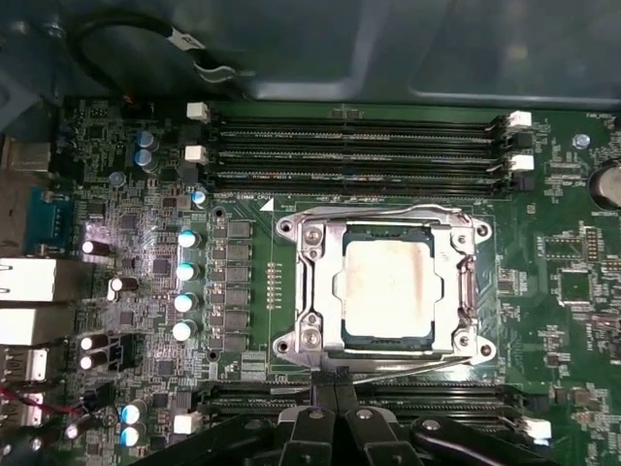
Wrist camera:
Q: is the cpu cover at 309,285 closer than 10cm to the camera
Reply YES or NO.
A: NO
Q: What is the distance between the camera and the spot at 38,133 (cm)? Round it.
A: Approximately 17cm.
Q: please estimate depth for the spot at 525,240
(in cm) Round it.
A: About 18cm from the camera.
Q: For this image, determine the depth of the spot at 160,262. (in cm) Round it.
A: 18cm, roughly.
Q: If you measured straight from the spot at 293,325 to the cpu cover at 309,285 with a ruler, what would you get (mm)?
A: Estimated: 20mm.
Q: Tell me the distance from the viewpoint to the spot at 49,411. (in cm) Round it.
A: 16cm or so.
